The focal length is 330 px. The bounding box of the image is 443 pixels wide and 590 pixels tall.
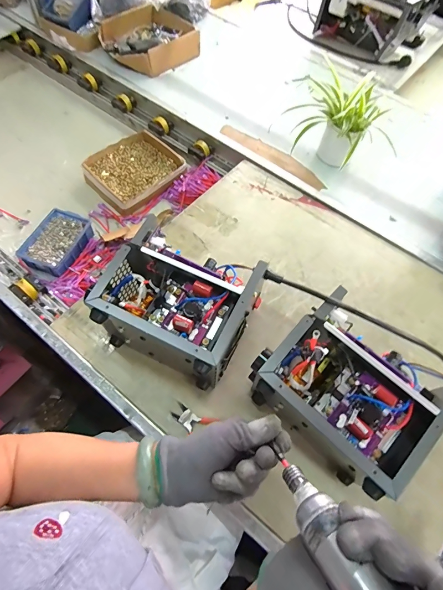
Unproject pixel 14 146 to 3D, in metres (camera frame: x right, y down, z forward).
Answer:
(-0.586, -0.419, 0.940)

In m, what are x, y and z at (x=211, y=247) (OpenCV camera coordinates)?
(-0.021, -0.102, 0.709)

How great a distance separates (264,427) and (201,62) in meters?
1.134

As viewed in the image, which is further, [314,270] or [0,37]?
[0,37]

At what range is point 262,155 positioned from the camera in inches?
33.92

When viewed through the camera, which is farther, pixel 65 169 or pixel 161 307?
pixel 65 169

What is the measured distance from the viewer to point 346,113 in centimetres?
74.1

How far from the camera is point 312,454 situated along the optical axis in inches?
21.27

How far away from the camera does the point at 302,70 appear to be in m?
1.106

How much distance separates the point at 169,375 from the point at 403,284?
51.4cm

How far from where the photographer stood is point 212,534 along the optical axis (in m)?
0.558

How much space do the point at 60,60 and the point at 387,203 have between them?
3.551 feet

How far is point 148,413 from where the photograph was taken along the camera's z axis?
543mm

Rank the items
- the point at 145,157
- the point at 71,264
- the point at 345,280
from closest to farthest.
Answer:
1. the point at 345,280
2. the point at 71,264
3. the point at 145,157

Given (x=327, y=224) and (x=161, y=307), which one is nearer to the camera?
(x=161, y=307)

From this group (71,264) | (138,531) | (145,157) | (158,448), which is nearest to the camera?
(158,448)

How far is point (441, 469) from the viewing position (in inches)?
20.48

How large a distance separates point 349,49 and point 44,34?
3.418 feet

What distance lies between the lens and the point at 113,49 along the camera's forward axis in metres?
0.985

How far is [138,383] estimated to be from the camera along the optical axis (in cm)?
57.1

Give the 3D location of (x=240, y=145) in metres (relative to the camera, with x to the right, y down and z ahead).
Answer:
(0.049, -0.391, 0.872)

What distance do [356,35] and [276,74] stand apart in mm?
331

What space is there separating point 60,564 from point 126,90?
1.110m
